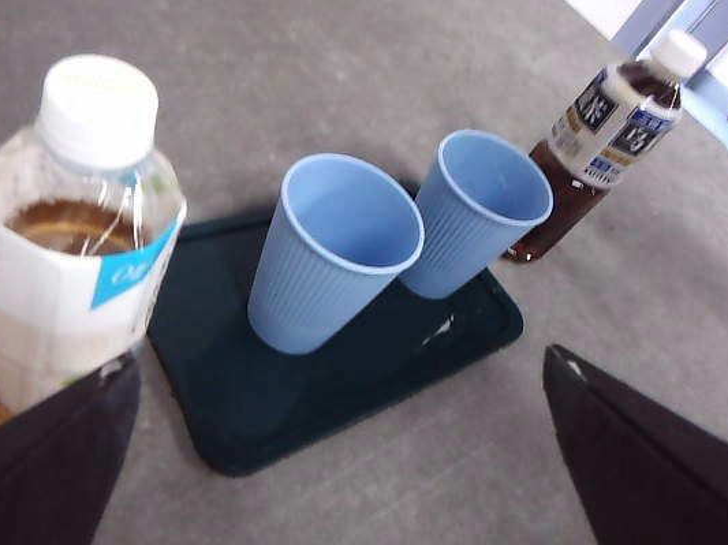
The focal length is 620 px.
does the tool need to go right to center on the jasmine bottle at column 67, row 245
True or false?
false
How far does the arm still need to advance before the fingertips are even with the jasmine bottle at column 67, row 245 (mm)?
65
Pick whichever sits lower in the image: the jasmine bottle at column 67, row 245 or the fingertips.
the fingertips
